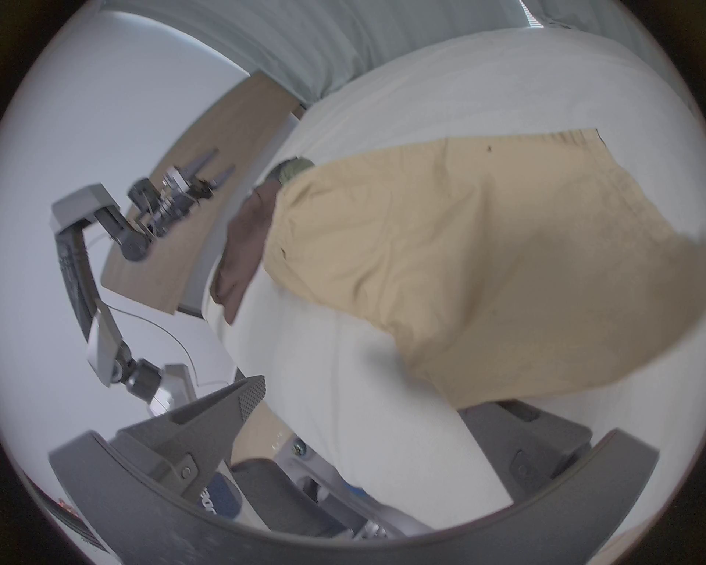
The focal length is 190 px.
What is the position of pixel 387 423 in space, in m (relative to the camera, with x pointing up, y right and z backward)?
(-0.127, 0.033, -0.146)

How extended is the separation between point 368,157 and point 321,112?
81.8 cm

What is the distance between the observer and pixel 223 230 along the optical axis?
2.665ft

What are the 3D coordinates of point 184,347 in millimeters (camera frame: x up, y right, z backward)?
(-321, -836, -733)

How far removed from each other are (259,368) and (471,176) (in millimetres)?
404

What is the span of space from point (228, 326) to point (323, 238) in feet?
1.251

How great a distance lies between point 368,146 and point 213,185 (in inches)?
13.50

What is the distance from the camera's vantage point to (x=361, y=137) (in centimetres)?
36.4

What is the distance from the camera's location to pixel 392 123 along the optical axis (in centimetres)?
31.3

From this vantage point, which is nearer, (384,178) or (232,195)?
(384,178)

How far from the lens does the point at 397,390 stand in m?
0.154

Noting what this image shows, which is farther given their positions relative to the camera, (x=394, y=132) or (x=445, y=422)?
(x=394, y=132)

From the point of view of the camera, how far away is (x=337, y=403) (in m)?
0.184

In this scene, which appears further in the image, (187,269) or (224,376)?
(224,376)

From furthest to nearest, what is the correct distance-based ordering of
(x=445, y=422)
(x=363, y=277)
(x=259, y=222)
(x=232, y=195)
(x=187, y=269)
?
(x=232, y=195), (x=187, y=269), (x=259, y=222), (x=363, y=277), (x=445, y=422)

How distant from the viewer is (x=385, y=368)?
169 millimetres

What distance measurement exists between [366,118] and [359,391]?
0.578 m

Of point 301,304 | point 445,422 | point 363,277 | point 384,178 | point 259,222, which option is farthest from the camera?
point 259,222

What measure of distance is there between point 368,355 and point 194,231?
94.5cm

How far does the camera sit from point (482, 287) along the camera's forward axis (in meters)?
0.137

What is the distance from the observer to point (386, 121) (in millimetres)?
331

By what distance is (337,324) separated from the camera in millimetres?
223

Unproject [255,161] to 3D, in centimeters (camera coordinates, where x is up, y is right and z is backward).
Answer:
(68.2, -53.8, -88.7)
